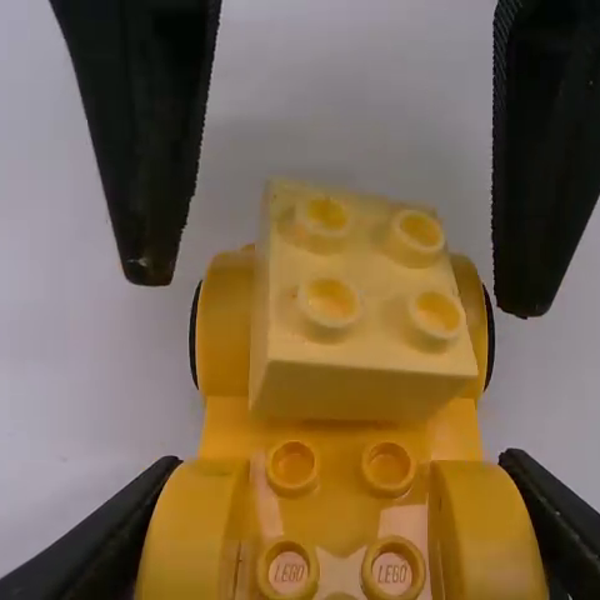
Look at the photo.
on the wrist cam picture how far up or down is the block at 359,336 from where the fingers aim
Measure in mm. A rough figure will do.
36 millimeters up

Could you tell me how far to the left or right the block at 359,336 is from the fingers? Measure in mm. A rough figure will do.
3 millimeters to the right

